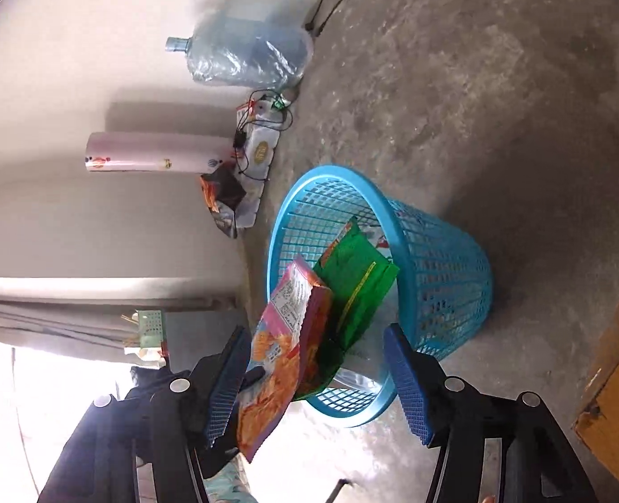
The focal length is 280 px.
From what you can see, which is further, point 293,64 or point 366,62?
point 293,64

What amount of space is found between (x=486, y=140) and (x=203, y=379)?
395 mm

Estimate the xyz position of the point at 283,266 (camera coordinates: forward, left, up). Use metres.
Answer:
(0.377, 0.036, -0.020)

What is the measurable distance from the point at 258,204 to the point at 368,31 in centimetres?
78.9

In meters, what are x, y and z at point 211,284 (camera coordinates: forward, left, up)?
(1.275, 0.478, -0.156)

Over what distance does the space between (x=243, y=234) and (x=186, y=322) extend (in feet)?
1.681

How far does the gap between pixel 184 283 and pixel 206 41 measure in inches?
40.20

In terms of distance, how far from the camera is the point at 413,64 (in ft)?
1.284

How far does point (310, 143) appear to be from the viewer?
2.398 feet

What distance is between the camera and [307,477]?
2.455 feet

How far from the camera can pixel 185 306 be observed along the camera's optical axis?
127.1 centimetres

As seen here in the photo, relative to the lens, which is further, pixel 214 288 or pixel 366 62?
pixel 214 288

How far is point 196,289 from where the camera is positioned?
1.282 m

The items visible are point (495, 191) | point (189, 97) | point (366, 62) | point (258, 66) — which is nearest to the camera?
point (495, 191)

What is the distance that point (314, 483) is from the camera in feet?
2.315

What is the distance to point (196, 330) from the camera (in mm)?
1172

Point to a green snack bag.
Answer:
(356, 283)

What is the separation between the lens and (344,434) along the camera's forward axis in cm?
56.8
